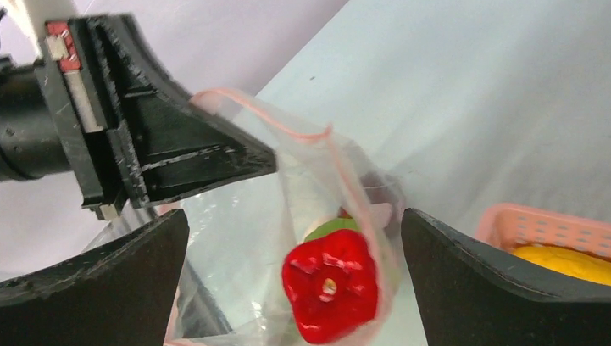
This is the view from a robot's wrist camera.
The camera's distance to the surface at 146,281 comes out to 107 millimetres.
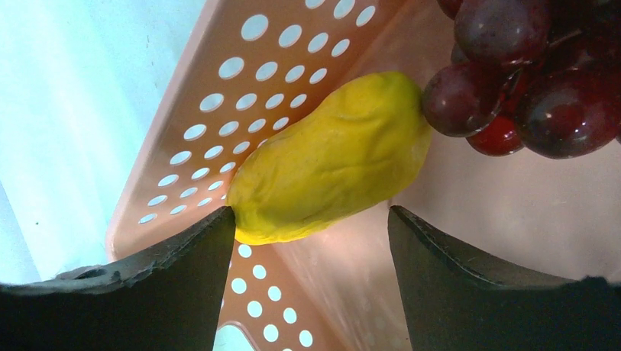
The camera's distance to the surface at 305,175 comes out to 113 millimetres.
